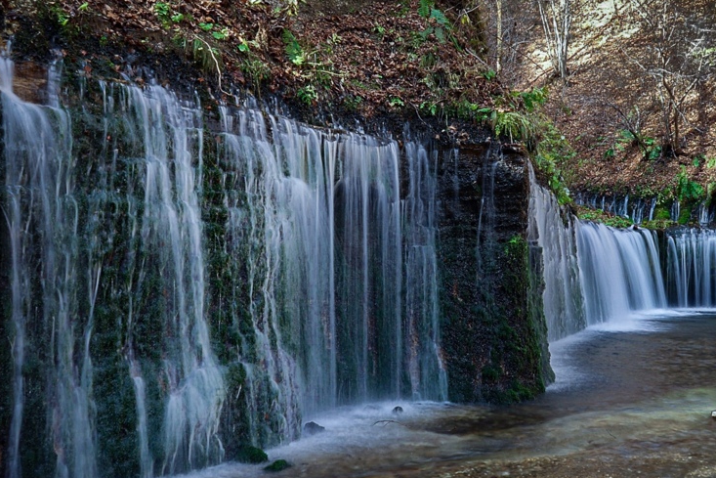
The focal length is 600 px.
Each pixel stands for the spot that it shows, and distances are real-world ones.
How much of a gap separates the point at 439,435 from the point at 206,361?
2203 millimetres

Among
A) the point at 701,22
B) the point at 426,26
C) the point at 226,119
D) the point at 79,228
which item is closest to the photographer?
the point at 79,228

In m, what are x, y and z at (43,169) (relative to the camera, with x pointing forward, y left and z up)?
(4.52, 2.28, 0.50)

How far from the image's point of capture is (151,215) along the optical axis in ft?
16.3

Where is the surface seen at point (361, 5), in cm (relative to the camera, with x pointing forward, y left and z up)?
(934, -7, 360)

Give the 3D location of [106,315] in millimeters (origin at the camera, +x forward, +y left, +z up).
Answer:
(4658, 1894, -580)

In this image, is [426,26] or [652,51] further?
[652,51]

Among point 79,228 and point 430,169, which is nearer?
point 79,228

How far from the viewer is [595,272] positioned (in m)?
13.6

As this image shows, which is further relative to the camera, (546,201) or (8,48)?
(546,201)

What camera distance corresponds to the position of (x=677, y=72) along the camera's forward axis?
2156 centimetres

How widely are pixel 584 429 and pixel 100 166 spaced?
4.81m

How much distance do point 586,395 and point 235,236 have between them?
14.5 feet

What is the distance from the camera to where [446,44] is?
28.0 ft

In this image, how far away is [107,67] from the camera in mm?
5171

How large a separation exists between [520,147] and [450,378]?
2815 millimetres

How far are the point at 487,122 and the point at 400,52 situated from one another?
5.70ft

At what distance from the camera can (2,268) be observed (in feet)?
14.2

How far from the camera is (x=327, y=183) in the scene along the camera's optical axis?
251 inches

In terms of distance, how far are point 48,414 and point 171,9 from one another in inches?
157

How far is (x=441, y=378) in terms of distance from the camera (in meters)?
6.71

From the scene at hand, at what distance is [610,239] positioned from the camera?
15042mm

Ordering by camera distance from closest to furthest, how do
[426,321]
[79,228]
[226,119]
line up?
1. [79,228]
2. [226,119]
3. [426,321]
